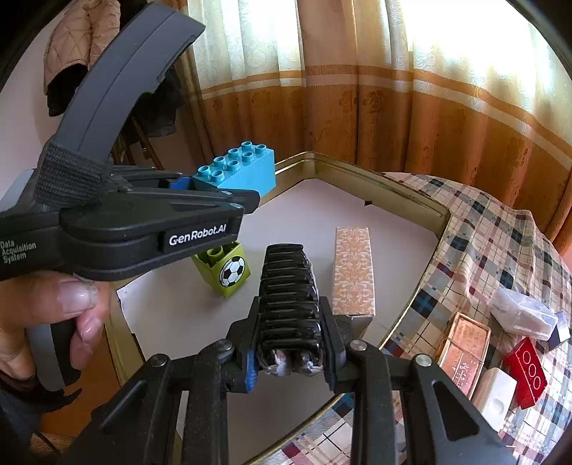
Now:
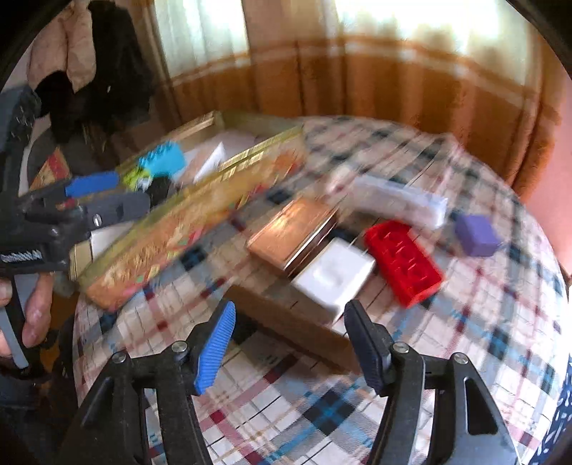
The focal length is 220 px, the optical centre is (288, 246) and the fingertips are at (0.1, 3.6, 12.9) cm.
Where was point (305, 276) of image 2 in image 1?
[485, 409]
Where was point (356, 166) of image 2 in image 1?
[475, 258]
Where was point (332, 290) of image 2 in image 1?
[499, 416]
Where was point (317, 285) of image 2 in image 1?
[490, 415]
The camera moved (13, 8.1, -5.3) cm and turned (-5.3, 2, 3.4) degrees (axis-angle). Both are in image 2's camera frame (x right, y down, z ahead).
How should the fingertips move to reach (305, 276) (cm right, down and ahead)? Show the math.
In image 1: (485, 409)
Lens distortion: too large to triangulate
Estimated depth ~ 13.8 cm
Right of the camera = (x - centre x) * depth / focal length = (305 - 288) * 13.8 / 220 = 1.1 cm
Down from the camera = (y - centre y) * depth / focal length = (276 - 246) * 13.8 / 220 = 1.9 cm
Offset = (right, down, depth) - fingertips = (1.1, 1.9, 13.8) - (0.1, 3.6, 12.9) = (1.0, -1.7, 0.9) cm
Is that point where the fingertips would close? maybe
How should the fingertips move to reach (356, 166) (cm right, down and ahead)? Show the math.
In image 1: (475, 258)
Lens distortion: too large to triangulate
Estimated depth ~ 24.8 cm
Right of the camera ~ 8.3 cm
Down from the camera ~ -9.8 cm
Offset = (right, down, depth) - fingertips = (8.3, -9.8, 24.8) - (0.1, 3.6, 12.9) = (8.2, -13.4, 11.9) cm
Is that point where the fingertips would close? no
